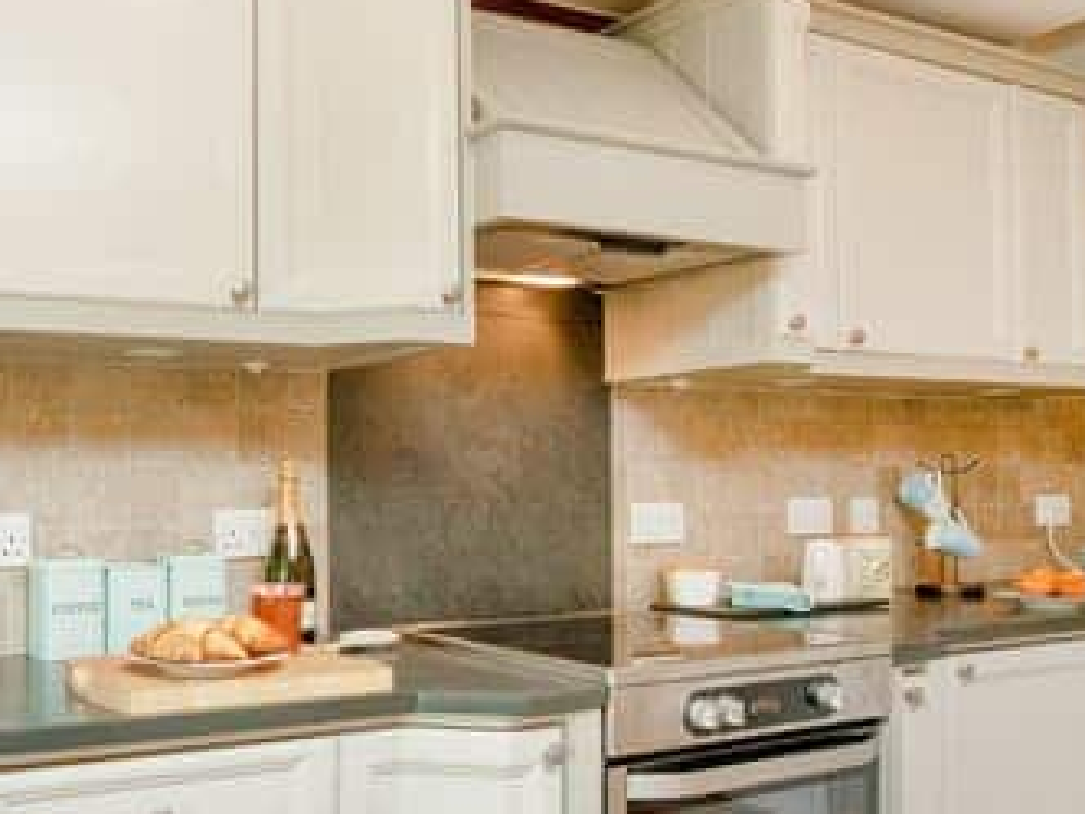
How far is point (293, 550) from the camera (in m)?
2.21
